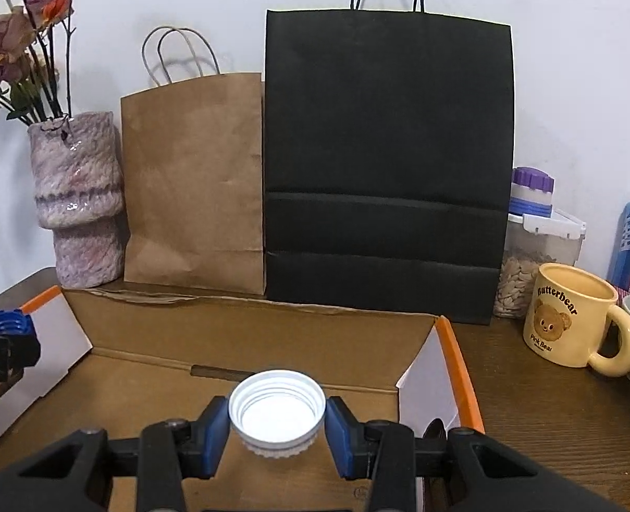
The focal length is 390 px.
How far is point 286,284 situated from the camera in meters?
0.422

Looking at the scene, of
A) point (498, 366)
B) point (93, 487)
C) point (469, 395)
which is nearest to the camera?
point (93, 487)

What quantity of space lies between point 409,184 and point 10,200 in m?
0.698

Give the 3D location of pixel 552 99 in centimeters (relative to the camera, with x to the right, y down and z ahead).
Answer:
(32.1, -22.3, 42.2)

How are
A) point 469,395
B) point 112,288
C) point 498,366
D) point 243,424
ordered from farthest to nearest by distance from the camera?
point 112,288 > point 498,366 > point 469,395 > point 243,424

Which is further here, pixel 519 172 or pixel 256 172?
pixel 256 172

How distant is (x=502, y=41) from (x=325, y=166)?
0.232 meters

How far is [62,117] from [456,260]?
0.492m

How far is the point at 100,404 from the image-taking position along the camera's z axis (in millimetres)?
251

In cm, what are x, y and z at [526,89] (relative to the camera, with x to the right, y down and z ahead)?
(28.1, -23.0, 42.6)

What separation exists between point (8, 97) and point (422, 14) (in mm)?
531

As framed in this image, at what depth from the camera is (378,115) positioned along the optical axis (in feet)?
1.182

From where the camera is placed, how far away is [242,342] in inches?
11.45

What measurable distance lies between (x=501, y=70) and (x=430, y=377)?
30.3cm

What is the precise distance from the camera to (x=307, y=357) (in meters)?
0.286

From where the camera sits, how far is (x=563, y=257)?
0.375m

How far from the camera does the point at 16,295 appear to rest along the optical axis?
1.481ft

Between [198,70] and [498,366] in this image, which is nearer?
[498,366]

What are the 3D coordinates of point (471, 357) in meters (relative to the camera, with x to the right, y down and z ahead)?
(0.151, 0.091, 0.337)

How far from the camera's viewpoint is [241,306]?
0.922 feet

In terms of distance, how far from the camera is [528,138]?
0.447 metres

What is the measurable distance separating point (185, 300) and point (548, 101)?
50.6 cm

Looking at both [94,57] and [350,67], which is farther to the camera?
[94,57]
